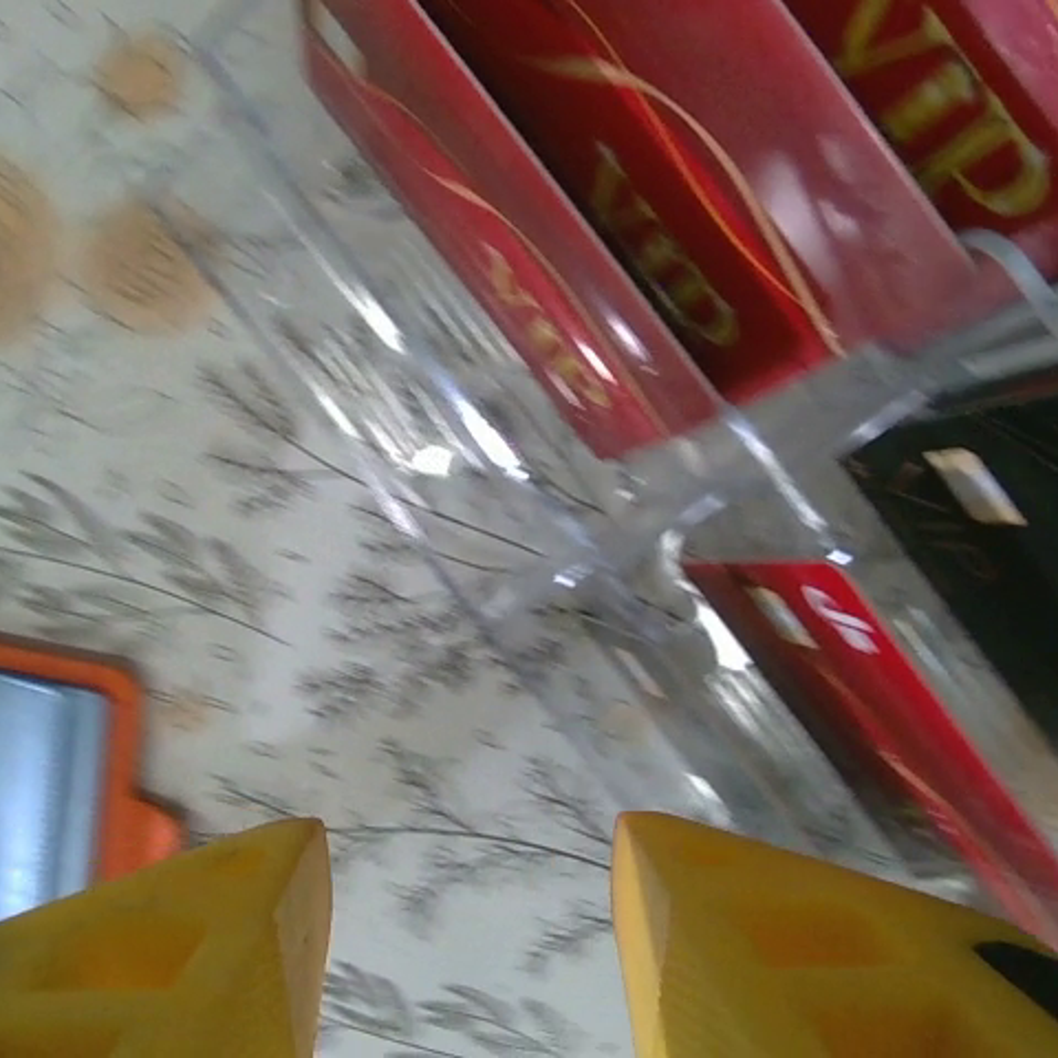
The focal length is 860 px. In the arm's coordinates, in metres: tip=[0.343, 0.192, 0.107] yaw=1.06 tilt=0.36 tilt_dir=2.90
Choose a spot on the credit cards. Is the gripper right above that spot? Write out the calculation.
Credit cards: at (719, 199)
Going straight down, the gripper lands at: (509, 655)
Error right in the image ≈ 0.028 m
Error up in the image ≈ 0.072 m
Image right, in the arm's axes = (cos(yaw), sin(yaw)) = (cos(1.06), sin(1.06)) = (0.489, 0.872)
Image up, in the arm's axes = (-sin(yaw), cos(yaw)) = (-0.872, 0.489)
Move = error right * image right + error up * image up = 0.028 * (0.489, 0.872) + 0.072 * (-0.872, 0.489) = (-0.049, 0.060) m
Goal = tip + move = (0.343, 0.192) + (-0.049, 0.060) = (0.294, 0.252) m
Distance to move = sqrt((-0.049)^2 + 0.060^2) = 0.077 m
Lined up (within 0.02 m)? 0.077 >= 0.02, so no
